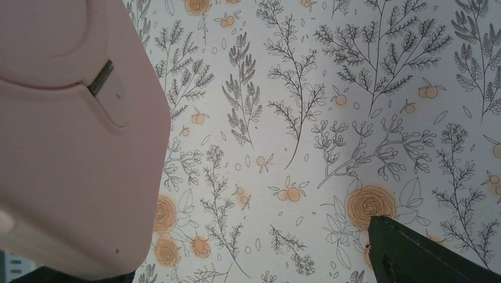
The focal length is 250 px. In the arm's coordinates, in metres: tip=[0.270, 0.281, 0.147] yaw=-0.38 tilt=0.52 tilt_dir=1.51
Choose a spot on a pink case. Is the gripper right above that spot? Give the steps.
Pink case: at (84, 141)
Where the gripper would land: (286, 188)
Error right in the picture ≈ -0.030 m
Error up in the picture ≈ 0.033 m
Picture right, in the arm's axes = (cos(yaw), sin(yaw)) = (cos(-0.38), sin(-0.38)) = (0.929, -0.371)
Picture up, in the arm's axes = (-sin(yaw), cos(yaw)) = (0.371, 0.929)
Move = error right * picture right + error up * picture up = -0.030 * (0.929, -0.371) + 0.033 * (0.371, 0.929) = (-0.016, 0.042) m
Target = tip + move = (0.270, 0.281) + (-0.016, 0.042) = (0.254, 0.323) m
Distance to move = sqrt((-0.016)^2 + 0.042^2) = 0.045 m
Lined up (within 0.02 m)? 0.045 >= 0.02, so no
